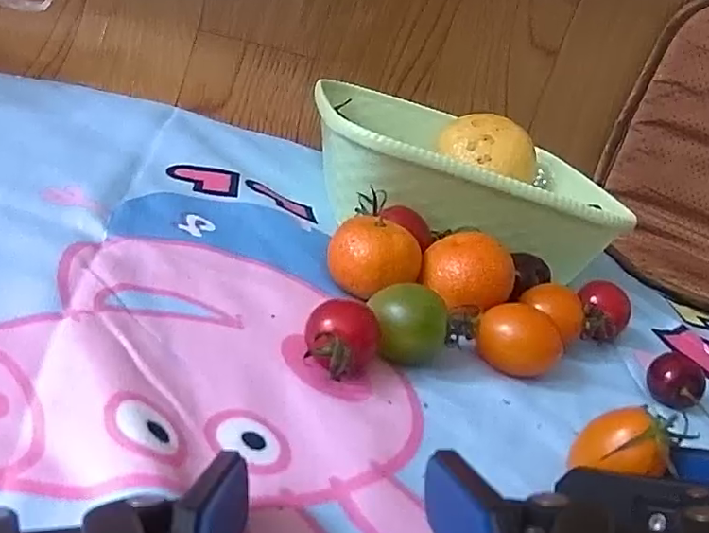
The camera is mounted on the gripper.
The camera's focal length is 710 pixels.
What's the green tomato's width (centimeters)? 2.4cm.
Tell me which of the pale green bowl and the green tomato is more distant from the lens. The pale green bowl.
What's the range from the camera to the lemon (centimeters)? 42.0cm.
